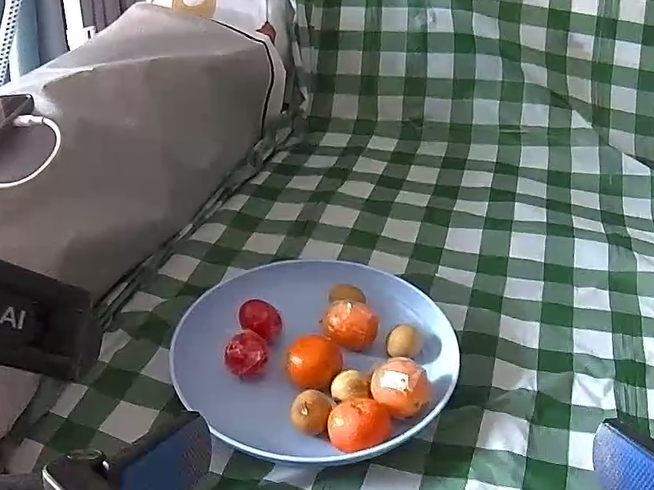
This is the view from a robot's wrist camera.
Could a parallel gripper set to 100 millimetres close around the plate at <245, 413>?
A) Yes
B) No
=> B) No
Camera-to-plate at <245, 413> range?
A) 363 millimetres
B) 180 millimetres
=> A) 363 millimetres
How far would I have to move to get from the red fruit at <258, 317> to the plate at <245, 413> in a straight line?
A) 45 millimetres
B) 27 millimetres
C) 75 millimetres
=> C) 75 millimetres
